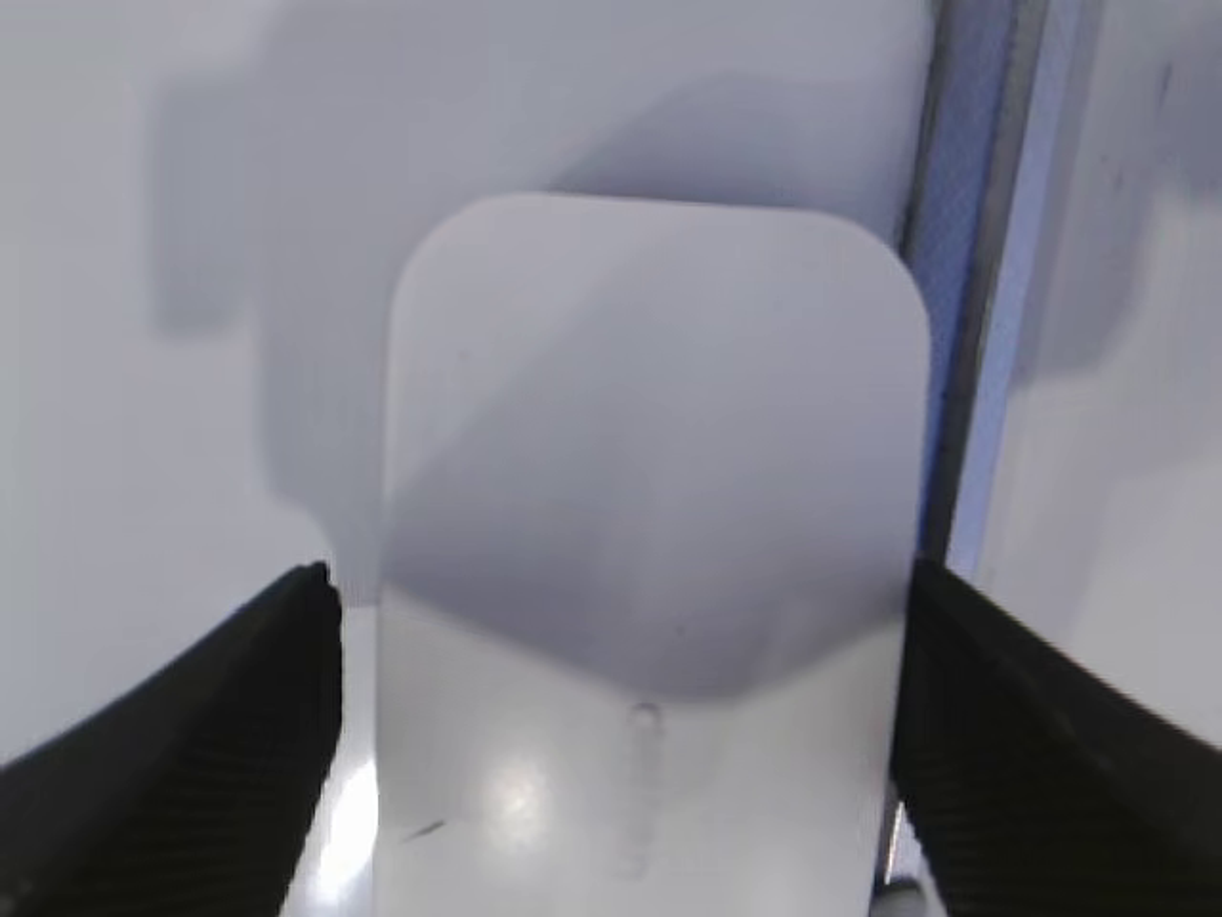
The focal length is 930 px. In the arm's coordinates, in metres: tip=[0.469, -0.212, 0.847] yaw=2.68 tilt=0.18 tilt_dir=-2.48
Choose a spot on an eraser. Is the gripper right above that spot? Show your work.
Eraser: pixel (650, 554)
Going straight down, the gripper lands at: (606, 620)
Gap right in the image ≈ 0.004 m
Gap up in the image ≈ 0.012 m
Image right, in the arm's axes = (cos(yaw), sin(yaw)) = (cos(2.68), sin(2.68)) = (-0.895, 0.445)
Image up, in the arm's axes = (-sin(yaw), cos(yaw)) = (-0.445, -0.895)
Move = gap right * image right + gap up * image up = 0.004 * (-0.895, 0.445) + 0.012 * (-0.445, -0.895) = (-0.009, -0.009) m
Goal = tip + move = (0.469, -0.212) + (-0.009, -0.009) = (0.460, -0.221) m
Length of the move = sqrt((-0.009)^2 + (-0.009)^2) = 0.013 m
Lined up (within 0.02 m)? 0.013 < 0.02, so yes
